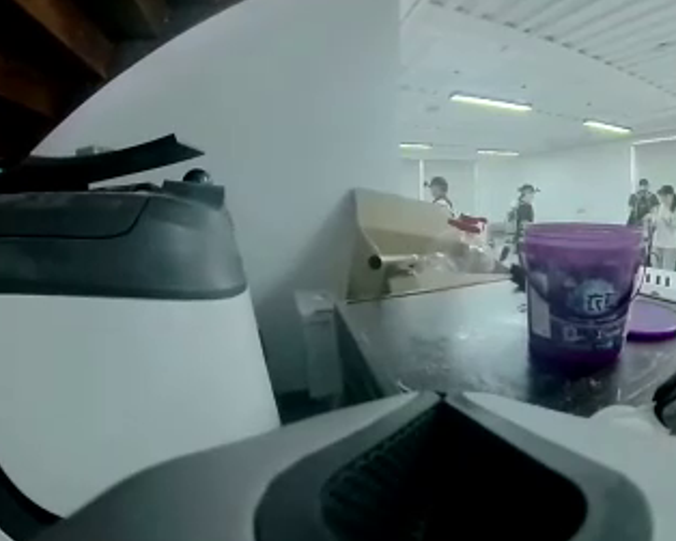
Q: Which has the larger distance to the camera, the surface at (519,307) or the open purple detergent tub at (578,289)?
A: The surface at (519,307).
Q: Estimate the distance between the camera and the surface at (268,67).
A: About 1.32 metres.
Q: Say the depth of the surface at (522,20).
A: About 1.86 metres.
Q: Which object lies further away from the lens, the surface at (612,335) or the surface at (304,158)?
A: The surface at (304,158).
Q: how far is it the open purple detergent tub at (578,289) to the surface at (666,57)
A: About 3.70 metres.
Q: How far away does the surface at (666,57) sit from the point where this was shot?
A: About 1.65 metres.
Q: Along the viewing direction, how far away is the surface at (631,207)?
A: About 3.43 metres.
